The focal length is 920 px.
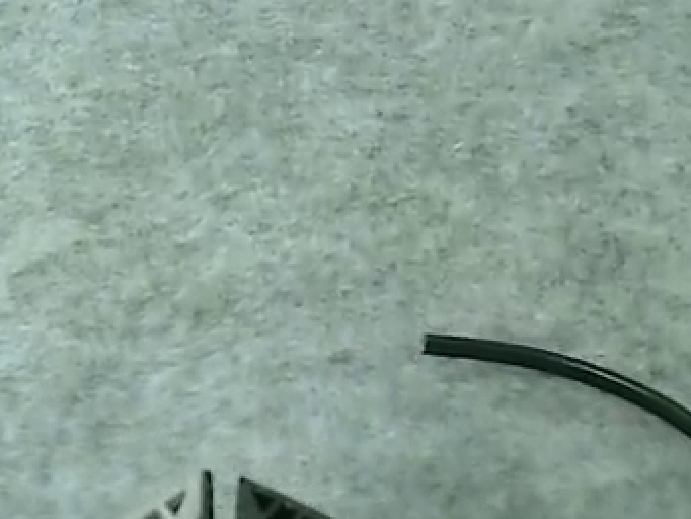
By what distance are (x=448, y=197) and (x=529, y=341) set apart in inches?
1.75

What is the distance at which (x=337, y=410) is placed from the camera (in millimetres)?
195

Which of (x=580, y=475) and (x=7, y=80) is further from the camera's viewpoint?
(x=7, y=80)

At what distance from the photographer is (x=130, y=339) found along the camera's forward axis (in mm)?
209

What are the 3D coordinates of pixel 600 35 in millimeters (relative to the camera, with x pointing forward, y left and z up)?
(258, -68, 60)

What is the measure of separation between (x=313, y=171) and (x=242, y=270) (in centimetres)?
3.5

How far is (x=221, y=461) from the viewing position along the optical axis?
0.621 ft

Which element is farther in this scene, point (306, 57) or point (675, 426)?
point (306, 57)

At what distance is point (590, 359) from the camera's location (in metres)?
0.199

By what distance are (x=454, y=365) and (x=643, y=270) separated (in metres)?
0.049

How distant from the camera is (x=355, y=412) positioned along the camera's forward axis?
19.5 centimetres

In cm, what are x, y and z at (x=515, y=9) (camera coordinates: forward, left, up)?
(26.7, -4.7, 6.9)

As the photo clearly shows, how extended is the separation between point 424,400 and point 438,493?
21mm

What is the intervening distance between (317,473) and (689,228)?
0.104 meters

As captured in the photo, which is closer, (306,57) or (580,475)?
(580,475)

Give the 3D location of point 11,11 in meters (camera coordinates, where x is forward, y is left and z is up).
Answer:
(0.284, 0.102, 0.076)

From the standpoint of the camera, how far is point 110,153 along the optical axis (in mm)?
246

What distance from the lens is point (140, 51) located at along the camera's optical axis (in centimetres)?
26.9

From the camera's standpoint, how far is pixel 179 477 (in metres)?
0.187

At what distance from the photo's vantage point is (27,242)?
0.228 metres
